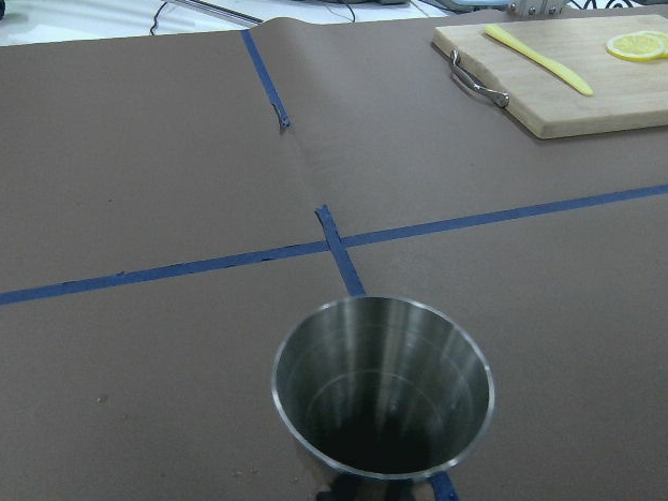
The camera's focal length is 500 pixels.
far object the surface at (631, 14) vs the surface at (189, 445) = surface at (631, 14)
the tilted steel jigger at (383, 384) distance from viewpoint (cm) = 21.0
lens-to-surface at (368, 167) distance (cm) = 40.0
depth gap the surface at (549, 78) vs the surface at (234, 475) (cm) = 27.8
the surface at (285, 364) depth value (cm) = 18.1
